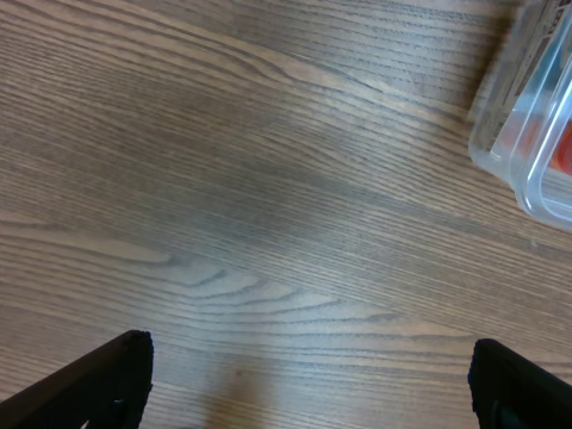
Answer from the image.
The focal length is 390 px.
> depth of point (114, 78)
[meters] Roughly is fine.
Approx. 0.26 meters.
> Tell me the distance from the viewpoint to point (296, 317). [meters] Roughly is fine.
Approx. 0.31 meters.
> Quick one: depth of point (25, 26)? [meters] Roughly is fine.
Approx. 0.25 meters.
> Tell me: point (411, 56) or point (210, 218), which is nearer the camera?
Point (411, 56).
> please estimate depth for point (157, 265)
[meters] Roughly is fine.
Approx. 0.30 meters.
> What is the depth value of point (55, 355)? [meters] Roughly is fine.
Approx. 0.33 meters.
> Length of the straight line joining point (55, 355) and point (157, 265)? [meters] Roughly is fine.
Approx. 0.13 meters.
